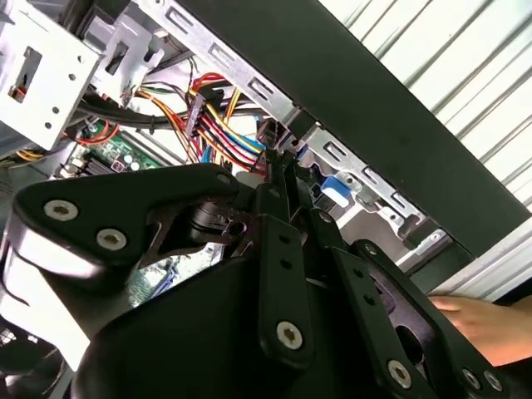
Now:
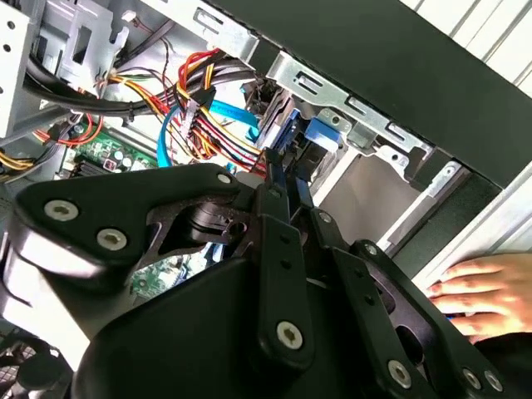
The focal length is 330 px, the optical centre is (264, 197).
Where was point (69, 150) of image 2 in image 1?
[79, 146]
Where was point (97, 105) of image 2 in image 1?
[123, 117]
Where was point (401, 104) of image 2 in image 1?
[407, 180]
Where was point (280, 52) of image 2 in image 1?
[316, 123]
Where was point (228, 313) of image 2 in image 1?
on the gripper
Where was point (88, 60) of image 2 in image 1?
[120, 73]
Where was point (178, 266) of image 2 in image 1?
[166, 268]
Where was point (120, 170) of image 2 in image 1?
[125, 171]
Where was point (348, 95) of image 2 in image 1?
[365, 165]
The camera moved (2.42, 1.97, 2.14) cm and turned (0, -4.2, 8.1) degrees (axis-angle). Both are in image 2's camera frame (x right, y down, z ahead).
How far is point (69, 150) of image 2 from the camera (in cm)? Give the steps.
In image 1: (79, 146)
Lens distortion: small
With the camera's turn undone = (79, 146) rotated by (0, 4.2, -8.1) degrees = (104, 172)
Parallax in x = 104 − 69 = 35 px
Pixels from centre = 104 − 264 = -160 px
Depth = (focal length × move right − pixels from centre × move ahead) / parallax = (330 × 2.42 − (-160) × 2.14) / 35 = (798.6 − (-342.4)) / 35 = 1141 / 35 = 32.6 cm
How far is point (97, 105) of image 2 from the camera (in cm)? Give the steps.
In image 1: (123, 117)
Lens distortion: small
With the camera's turn undone = (123, 117) rotated by (0, 4.2, -8.1) degrees = (141, 138)
Parallax in x = 141 − 97 = 44 px
Pixels from centre = 141 − 264 = -123 px
Depth = (focal length × move right − pixels from centre × move ahead) / parallax = (330 × 2.42 − (-123) × 2.14) / 44 = (798.6 − (-263.22)) / 44 = 1061.82 / 44 = 24.1 cm
